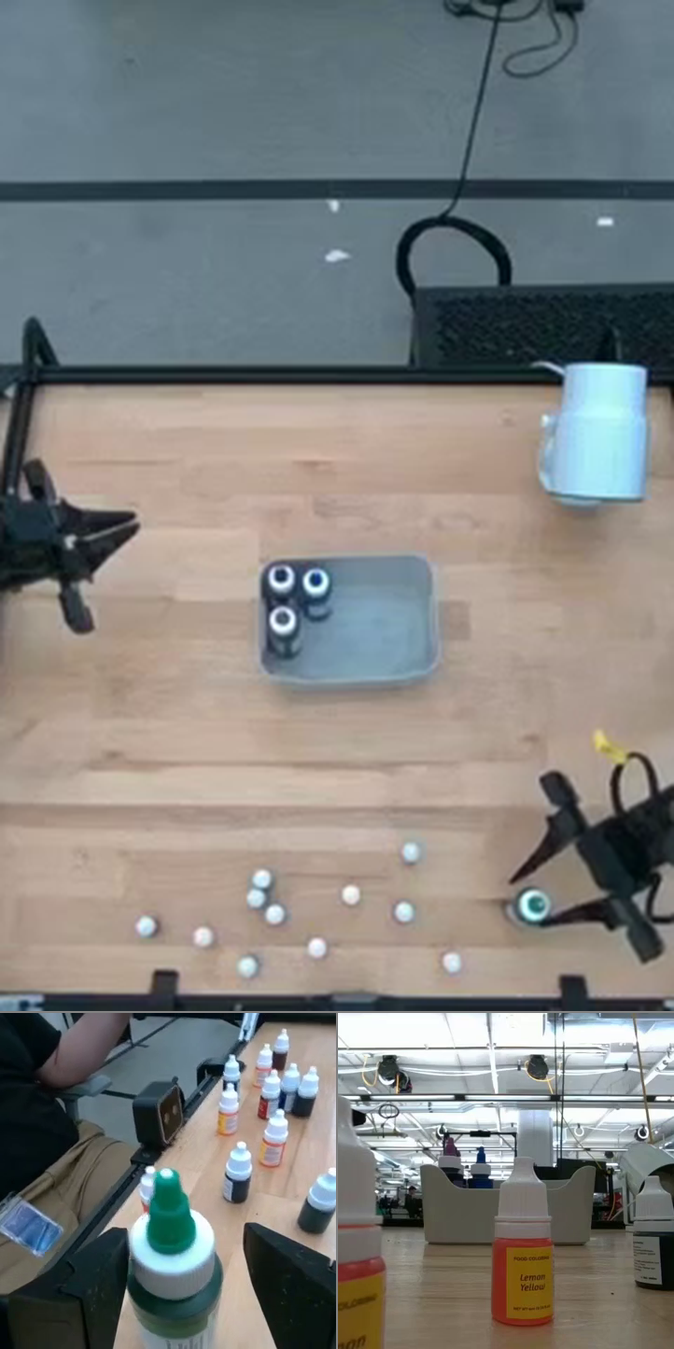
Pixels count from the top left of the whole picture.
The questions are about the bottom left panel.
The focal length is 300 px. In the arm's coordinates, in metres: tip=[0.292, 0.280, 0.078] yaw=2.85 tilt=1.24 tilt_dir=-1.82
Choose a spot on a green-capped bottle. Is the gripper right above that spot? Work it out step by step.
Green-capped bottle: at (171, 1265)
Going straight down, the gripper lands at: (196, 1336)
Gap right in the image ≈ -0.006 m
Gap up in the image ≈ -0.019 m (measured parallel to the ground, though from here the point appears above the landing spot)
Image right, in the arm's axes = (cos(yaw), sin(yaw)) = (cos(2.85), sin(2.85)) = (-0.958, 0.287)
Image up, in the arm's axes = (-sin(yaw), cos(yaw)) = (-0.287, -0.958)
Move = gap right × image right + gap up × image up = -0.006 × (-0.958, 0.287) + (-0.019) × (-0.287, -0.958) = (0.011, 0.016) m
Goal = tip + move = (0.292, 0.280) + (0.011, 0.016) = (0.303, 0.296) m
Length of the move = √(0.011² + 0.016²) = 0.019 m
Lined up (within 0.02 m)? 0.019 < 0.02, so yes
